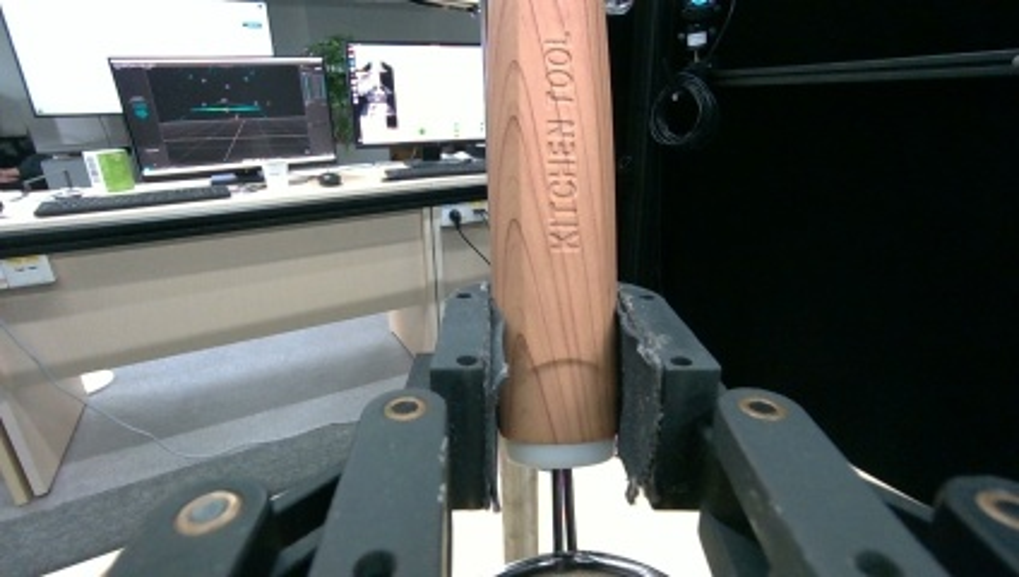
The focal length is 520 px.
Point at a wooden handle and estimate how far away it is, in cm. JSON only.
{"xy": [546, 42], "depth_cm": 9.5}
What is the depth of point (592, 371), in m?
0.094
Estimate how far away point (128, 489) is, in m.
1.406
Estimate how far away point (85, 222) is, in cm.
112.9
